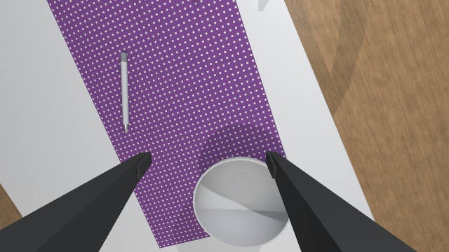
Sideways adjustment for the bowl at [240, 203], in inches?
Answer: 1.8 in to the right
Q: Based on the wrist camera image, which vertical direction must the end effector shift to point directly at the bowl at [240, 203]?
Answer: Down
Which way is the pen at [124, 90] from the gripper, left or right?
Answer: Left
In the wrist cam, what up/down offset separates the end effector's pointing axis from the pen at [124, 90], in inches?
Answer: 0.7 in up
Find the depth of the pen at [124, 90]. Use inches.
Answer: Approximately 14.6 in
